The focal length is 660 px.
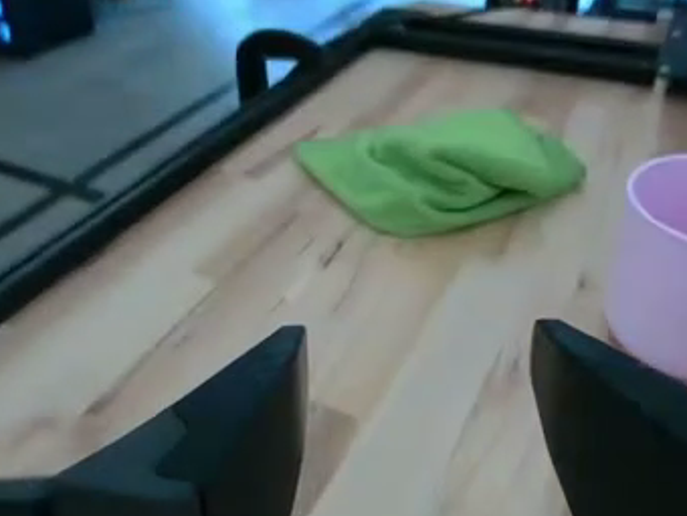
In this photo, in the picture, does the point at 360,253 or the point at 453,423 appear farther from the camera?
the point at 360,253

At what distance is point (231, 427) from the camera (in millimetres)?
70

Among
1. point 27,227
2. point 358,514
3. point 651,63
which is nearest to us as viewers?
point 358,514

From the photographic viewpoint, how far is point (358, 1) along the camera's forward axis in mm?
3620

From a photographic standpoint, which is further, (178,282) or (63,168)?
(63,168)

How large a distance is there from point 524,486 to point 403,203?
20.6 centimetres

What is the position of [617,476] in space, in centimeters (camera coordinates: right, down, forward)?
(3.3, 2.6, 7.9)

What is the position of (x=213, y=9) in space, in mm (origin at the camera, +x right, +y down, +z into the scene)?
(-735, -1407, 3664)

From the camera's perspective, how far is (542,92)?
24.45 inches

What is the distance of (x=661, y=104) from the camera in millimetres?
589

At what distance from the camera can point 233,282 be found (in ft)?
1.357

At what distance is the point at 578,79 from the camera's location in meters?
0.644

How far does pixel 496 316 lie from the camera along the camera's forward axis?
0.378 m

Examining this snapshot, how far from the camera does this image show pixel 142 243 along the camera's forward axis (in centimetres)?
45.3

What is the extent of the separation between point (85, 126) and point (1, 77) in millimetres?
779

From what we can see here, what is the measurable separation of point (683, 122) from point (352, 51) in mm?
340

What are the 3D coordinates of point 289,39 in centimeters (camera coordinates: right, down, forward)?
(-5.3, -21.8, 64.8)

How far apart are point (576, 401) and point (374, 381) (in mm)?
260

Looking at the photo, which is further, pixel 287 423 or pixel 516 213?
pixel 516 213

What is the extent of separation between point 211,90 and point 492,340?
260.3cm

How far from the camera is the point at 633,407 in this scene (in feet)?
0.243

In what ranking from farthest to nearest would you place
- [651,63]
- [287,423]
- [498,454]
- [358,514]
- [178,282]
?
[651,63], [178,282], [498,454], [358,514], [287,423]

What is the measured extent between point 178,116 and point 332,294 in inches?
92.37
